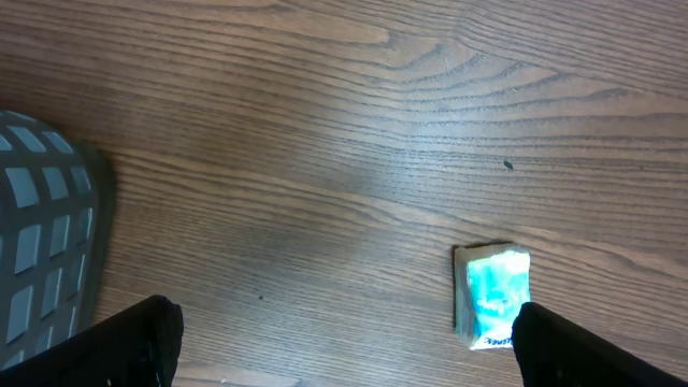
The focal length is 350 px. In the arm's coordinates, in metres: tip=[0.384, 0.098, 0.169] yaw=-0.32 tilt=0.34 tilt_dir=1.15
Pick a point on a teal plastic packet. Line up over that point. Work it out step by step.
Teal plastic packet: at (490, 267)
Spot straight below the gripper: (336, 211)
Offset right in the image ≈ 0.111 m
Offset up in the image ≈ -0.035 m
Image right, in the arm's axes = (cos(yaw), sin(yaw)) = (cos(-0.32), sin(-0.32)) = (0.949, -0.315)
Image up, in the arm's axes = (-sin(yaw), cos(yaw)) = (0.315, 0.949)
Move = offset right * image right + offset up * image up = 0.111 * (0.949, -0.315) + (-0.035) * (0.315, 0.949) = (0.094, -0.068) m
New position = tip + move = (0.384, 0.098) + (0.094, -0.068) = (0.478, 0.030) m
Length of the move = sqrt(0.094^2 + (-0.068)^2) = 0.116 m
Lined up before the move (within 0.02 m)? 0.116 >= 0.02, so no
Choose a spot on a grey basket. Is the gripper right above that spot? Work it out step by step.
Grey basket: at (51, 261)
Spot straight below the gripper: (336, 211)
Offset right in the image ≈ -0.154 m
Offset up in the image ≈ -0.015 m
Image right, in the arm's axes = (cos(yaw), sin(yaw)) = (cos(-0.32), sin(-0.32)) = (0.949, -0.315)
Image up, in the arm's axes = (-sin(yaw), cos(yaw)) = (0.315, 0.949)
Move = offset right * image right + offset up * image up = -0.154 * (0.949, -0.315) + (-0.015) * (0.315, 0.949) = (-0.151, 0.034) m
New position = tip + move = (0.384, 0.098) + (-0.151, 0.034) = (0.233, 0.132) m
Length of the move = sqrt((-0.151)^2 + 0.034^2) = 0.155 m
Lined up (within 0.02 m)? 0.155 >= 0.02, so no
